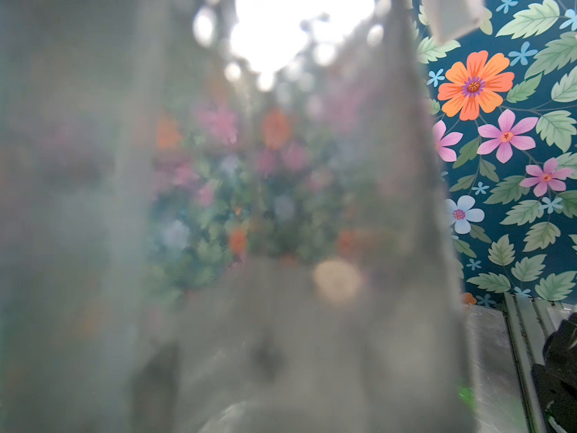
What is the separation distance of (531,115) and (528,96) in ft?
0.106

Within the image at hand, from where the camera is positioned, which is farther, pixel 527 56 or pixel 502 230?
pixel 502 230

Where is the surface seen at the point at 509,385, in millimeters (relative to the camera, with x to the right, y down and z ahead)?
(352, 254, 406)

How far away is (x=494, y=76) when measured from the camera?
0.494 meters

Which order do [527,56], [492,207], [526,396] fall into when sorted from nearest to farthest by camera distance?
1. [526,396]
2. [527,56]
3. [492,207]

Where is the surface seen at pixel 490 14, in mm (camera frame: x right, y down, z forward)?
(373, -352, 473)

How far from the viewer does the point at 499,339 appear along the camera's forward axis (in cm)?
47.7

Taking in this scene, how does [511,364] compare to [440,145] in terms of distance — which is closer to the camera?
[511,364]

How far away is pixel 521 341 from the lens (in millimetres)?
471

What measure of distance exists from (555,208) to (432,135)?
0.259 metres

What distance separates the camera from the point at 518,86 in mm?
482

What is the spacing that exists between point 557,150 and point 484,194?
12.4 cm

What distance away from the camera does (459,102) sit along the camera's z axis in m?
0.531

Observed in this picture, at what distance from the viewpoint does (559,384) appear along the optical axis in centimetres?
35.7

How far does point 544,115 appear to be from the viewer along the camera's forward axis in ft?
1.563

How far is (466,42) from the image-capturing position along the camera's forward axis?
499mm

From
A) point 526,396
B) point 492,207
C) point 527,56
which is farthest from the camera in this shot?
point 492,207

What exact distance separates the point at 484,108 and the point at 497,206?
19.8 cm

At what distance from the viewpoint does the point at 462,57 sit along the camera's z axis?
1.669 ft

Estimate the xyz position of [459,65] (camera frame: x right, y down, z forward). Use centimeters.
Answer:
(34.8, -28.9, 51.4)

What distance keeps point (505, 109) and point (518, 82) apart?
0.045 m

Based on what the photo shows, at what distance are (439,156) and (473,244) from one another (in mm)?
212
